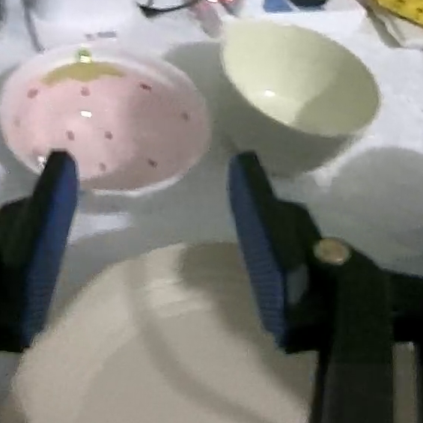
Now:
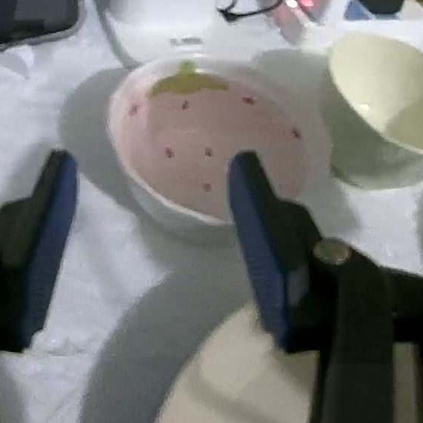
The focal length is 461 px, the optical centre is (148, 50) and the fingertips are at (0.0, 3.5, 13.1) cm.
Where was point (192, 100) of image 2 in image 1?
[92, 87]
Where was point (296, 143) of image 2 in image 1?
[186, 125]
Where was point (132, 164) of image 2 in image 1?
[34, 145]
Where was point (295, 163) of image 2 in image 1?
[184, 145]
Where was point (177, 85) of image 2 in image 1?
[76, 72]
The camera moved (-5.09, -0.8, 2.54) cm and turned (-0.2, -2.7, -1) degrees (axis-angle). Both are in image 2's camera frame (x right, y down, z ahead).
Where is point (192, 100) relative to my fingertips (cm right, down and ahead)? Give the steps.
Same point in image 1: (92, 87)
Lens distortion: small
With the camera's turn undone = (92, 87) rotated by (0.2, 2.7, 1) degrees = (113, 84)
Shift in x = 113 − 192 = -79 px
Pixels from centre = 113 − 148 = -35 px
Depth = (focal length × move right − pixels from centre × move ahead) ÷ shift = (461 × (-5.09) − (-35) × 2.54) ÷ (-79) = (-2346.49 − (-88.9)) ÷ (-79) = -2257.59 ÷ (-79) = 28.6 cm
Right of the camera = (x − centre x) × depth ÷ focal length = (192 − 148) × 28.6 ÷ 461 = 2.7 cm
Down from the camera = (y − centre y) × depth ÷ focal length = (100 − 50) × 28.6 ÷ 461 = 3.1 cm
Offset = (right, down, depth) − fingertips = (2.7, 3.1, 28.6) − (0.0, 3.5, 13.1) = (2.7, -0.4, 15.5) cm
If I closed now, would that point be between the fingertips? no
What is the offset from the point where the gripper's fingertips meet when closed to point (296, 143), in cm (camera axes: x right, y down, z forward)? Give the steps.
Same point in image 1: (186, 125)
Lens distortion: too large to triangulate
Estimated depth ≈ 25.4 cm
Right of the camera ≈ 8.6 cm
Down from the camera ≈ 5.4 cm
Offset = (right, down, depth) − fingertips = (8.6, 5.4, 25.4) − (0.0, 3.5, 13.1) = (8.6, 1.9, 12.3) cm
If I closed now, would that point be between the fingertips? no
